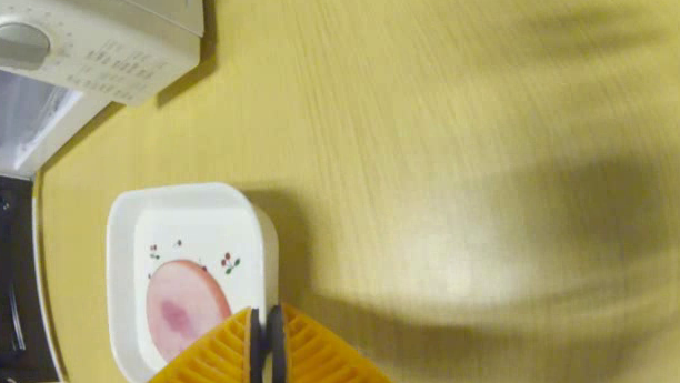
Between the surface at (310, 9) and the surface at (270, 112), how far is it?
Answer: Roughly 7.6cm.
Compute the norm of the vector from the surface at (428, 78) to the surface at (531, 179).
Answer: It comes to 6.6cm.
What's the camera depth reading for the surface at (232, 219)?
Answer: The depth is 17.3cm.
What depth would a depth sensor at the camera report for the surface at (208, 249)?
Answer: Approximately 17.9cm.
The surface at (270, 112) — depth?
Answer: 18.8cm or so.
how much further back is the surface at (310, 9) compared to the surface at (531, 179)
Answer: 5.9cm farther.
